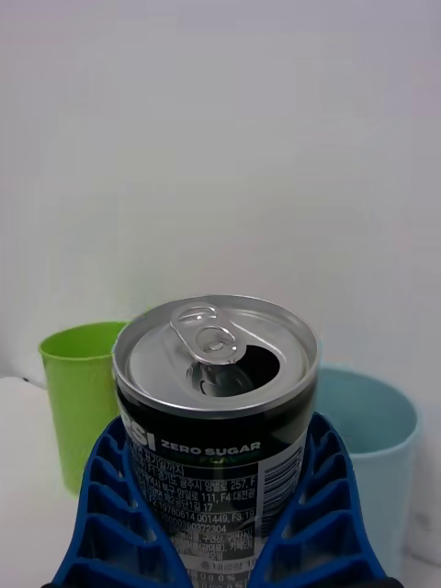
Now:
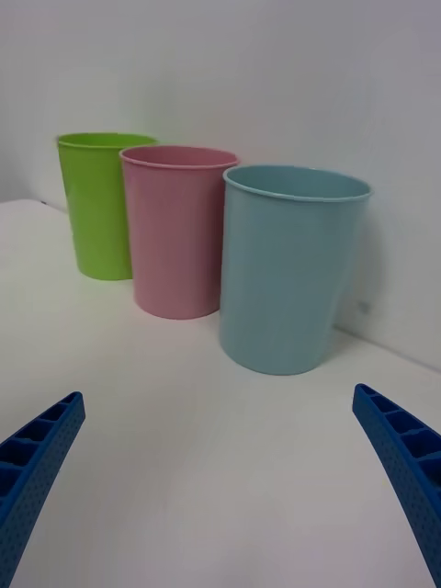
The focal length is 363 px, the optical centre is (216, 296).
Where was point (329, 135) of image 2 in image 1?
[343, 332]
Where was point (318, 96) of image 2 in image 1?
[325, 294]
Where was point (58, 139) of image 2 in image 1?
[41, 345]
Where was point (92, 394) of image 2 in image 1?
out of view
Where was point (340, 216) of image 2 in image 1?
[398, 468]
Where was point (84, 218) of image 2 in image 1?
[72, 432]
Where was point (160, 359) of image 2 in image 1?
out of view
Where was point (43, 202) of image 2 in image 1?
[25, 379]
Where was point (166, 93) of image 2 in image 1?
[157, 285]
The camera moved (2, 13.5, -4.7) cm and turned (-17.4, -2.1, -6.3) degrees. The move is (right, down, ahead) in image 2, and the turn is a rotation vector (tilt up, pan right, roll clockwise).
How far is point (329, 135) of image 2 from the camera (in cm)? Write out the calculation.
Same point in image 1: (343, 332)
Lens distortion: small
With the camera's turn undone = (343, 332) rotated by (17.4, 2.1, 6.3) degrees = (361, 236)
Parallax in y = 236 - 135 = 101 px
Pixels from centre = 236 - 296 = -60 px
Depth = (focal length × move down - pixels from centre × move ahead) / parallax = (363 × 13.5 - (-60) × (-4.7)) / 101 = (4900.5 - 282) / 101 = 4618.5 / 101 = 45.7 cm
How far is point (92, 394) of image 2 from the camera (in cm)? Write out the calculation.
Same point in image 1: out of view, so can't triangulate
Estimated depth ≈ 40.4 cm
